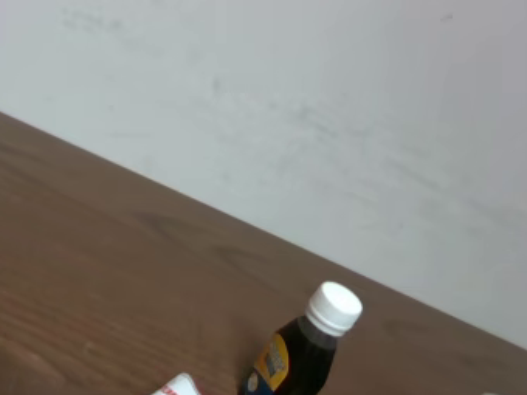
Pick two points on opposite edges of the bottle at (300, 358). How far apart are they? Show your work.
True size ≈ 4.2 cm
Opposite edges: (271, 338), (326, 376)
Apparent size = √((326 - 271)² + (376 - 338)²) = 67 px
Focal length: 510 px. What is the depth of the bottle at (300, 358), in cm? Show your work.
Depth = focal length · true size / apparent size = 510 · 4.2 / 67 = 32.0 cm
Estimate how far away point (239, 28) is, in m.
0.518
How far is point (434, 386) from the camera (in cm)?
50.0
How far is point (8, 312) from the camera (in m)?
0.341
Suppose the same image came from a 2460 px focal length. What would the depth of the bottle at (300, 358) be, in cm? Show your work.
Depth = focal length · true size / apparent size = 2460 · 4.2 / 67 = 154.2 cm
